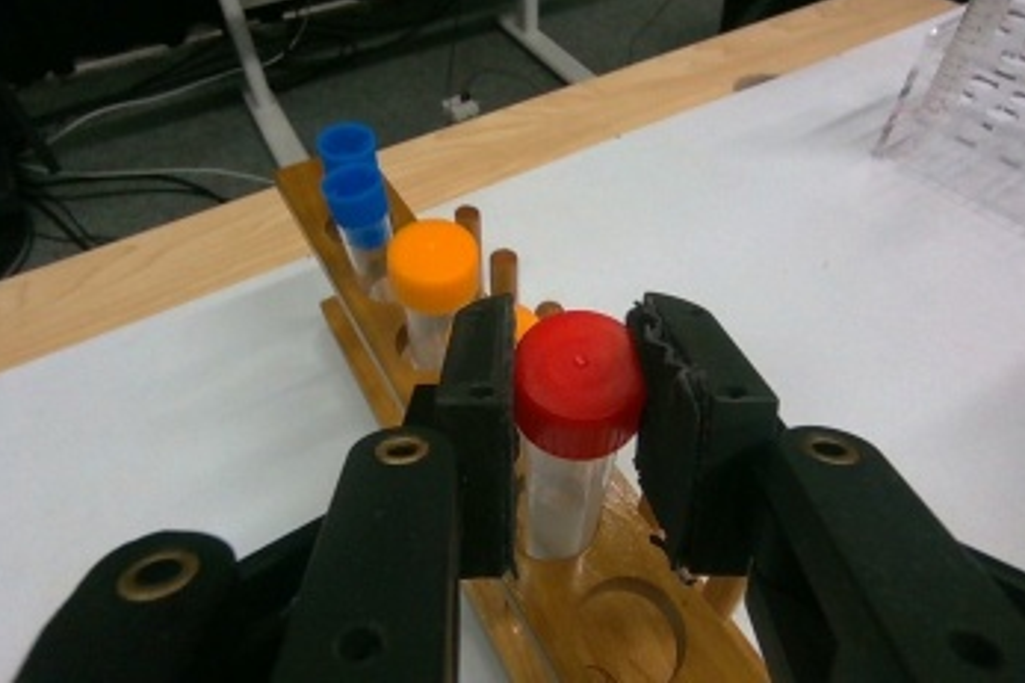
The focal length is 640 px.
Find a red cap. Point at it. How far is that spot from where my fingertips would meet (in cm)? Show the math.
Where the fingertips would meet: at (571, 371), depth ≈ 11.4 cm
Red cap: at (580, 376), depth ≈ 9.0 cm
Ahead = object depth - fingertip depth = 9.0 - 11.4 = -2.4 cm
Right of the fingertips ≈ -0.1 cm
Down from the fingertips ≈ -0.1 cm
Total distance = √(ahead² + right² + down²) = √((-2.4)² + (-0.1)² + (-0.1)²) = 2.4 cm
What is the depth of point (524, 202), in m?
0.357
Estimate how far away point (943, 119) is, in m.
0.345
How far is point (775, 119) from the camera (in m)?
0.408
